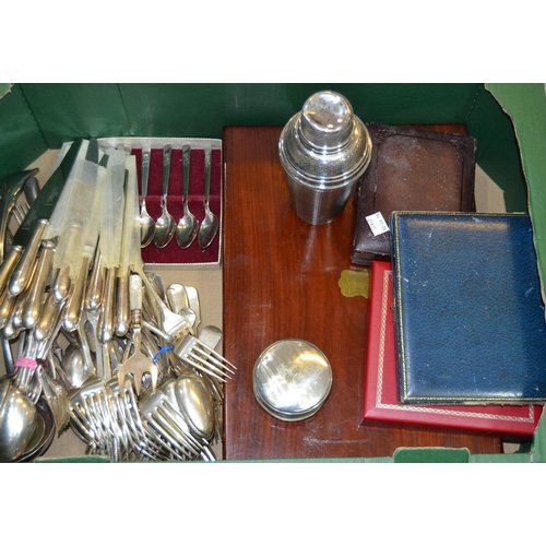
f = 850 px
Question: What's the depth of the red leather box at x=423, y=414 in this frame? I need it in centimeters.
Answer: Approx. 77.7 cm

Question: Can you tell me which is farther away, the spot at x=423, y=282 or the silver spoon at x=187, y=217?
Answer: The silver spoon at x=187, y=217

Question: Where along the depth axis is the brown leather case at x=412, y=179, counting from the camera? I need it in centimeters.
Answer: Approx. 85.0 cm

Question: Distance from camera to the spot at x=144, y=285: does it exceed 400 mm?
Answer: Yes

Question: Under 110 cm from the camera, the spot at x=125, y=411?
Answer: Yes

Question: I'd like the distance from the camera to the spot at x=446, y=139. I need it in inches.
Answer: Approx. 34.0 in

